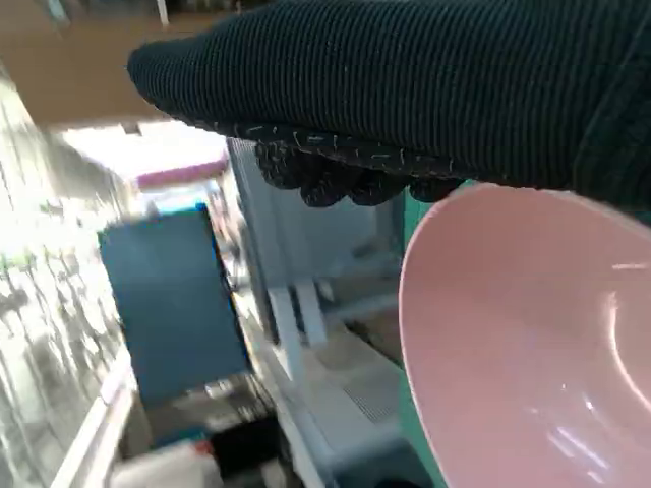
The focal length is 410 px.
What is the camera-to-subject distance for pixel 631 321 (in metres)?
0.162

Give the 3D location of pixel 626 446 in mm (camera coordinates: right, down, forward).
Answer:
(123, 83, 167)

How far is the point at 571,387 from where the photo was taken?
0.186m

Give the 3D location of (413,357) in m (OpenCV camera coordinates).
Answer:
(0.046, 0.059, 0.211)

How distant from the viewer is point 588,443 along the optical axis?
179 millimetres

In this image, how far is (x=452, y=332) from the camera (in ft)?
0.668

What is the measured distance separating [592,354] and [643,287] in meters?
0.040

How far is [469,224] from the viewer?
0.171m

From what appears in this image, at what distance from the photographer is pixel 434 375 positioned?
20.8 centimetres

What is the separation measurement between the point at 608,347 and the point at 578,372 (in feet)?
0.064

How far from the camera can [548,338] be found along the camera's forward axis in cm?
18.8

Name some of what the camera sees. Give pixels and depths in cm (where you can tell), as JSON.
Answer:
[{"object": "glove", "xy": [407, 92]}, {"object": "bowl", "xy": [539, 346], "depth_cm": 19.1}]

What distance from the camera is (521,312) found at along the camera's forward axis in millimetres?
190

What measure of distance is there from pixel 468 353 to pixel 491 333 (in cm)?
1.5

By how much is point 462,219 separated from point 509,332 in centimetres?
6.8
